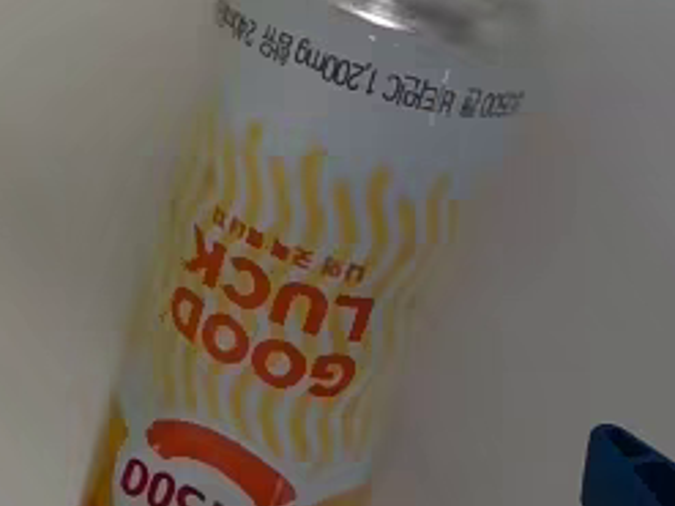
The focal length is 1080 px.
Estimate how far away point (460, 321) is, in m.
0.202
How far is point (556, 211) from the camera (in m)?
0.190
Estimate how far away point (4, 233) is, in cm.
25.4
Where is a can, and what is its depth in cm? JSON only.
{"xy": [345, 135], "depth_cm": 15.1}
